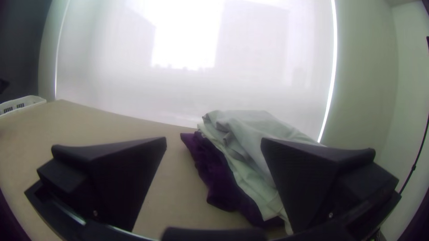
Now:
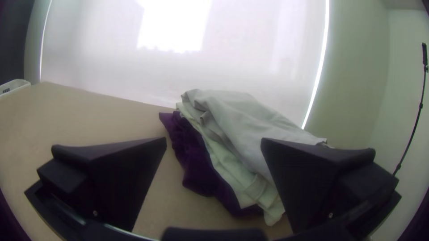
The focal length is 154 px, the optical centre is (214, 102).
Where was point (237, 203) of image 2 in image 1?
[261, 216]
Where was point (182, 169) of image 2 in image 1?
[206, 187]
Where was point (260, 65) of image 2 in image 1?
[275, 81]
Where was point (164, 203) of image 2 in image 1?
[189, 219]
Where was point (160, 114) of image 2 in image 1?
[181, 134]
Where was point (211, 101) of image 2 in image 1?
[232, 123]
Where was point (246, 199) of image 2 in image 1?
[269, 212]
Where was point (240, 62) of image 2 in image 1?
[255, 79]
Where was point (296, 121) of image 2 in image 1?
[313, 135]
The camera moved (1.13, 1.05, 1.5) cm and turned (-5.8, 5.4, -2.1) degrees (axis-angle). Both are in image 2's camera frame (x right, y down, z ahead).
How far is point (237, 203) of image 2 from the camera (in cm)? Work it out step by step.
Same point in image 1: (261, 216)
Lens distortion: too large to triangulate
Estimated depth ≈ 15.8 cm
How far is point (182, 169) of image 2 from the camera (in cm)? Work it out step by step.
Same point in image 1: (206, 187)
Lens distortion: too large to triangulate
Estimated depth ≈ 25.7 cm
